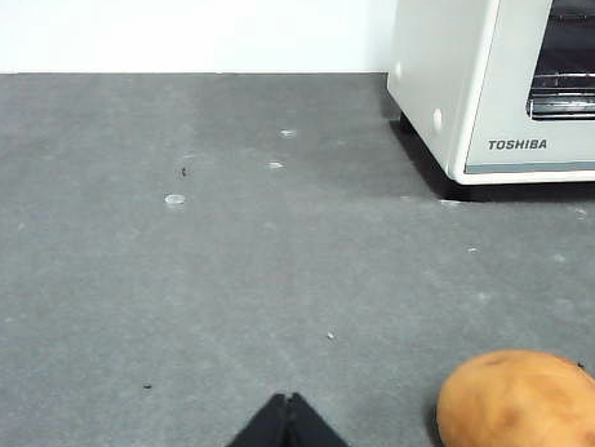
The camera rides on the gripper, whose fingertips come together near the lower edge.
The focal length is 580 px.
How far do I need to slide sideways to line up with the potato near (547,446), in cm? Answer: right: 8.3 cm
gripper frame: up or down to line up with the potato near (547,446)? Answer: down
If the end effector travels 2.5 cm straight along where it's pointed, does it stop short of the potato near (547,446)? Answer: yes
